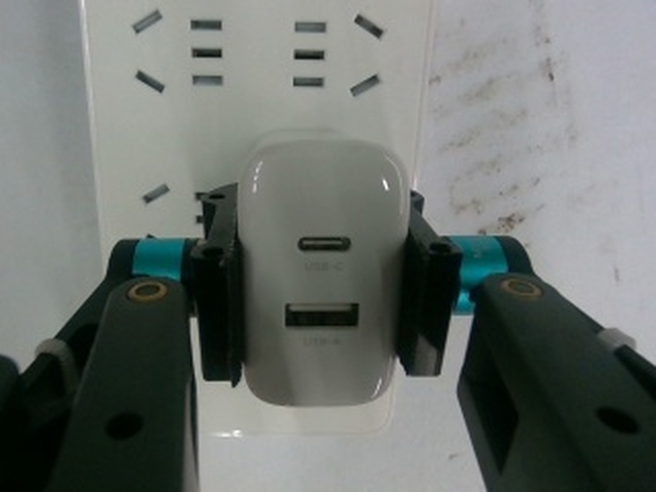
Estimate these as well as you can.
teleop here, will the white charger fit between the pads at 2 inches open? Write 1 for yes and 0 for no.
1
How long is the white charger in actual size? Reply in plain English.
Roughly 2.2 inches at its longest.
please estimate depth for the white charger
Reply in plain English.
Maybe 3.2 inches.
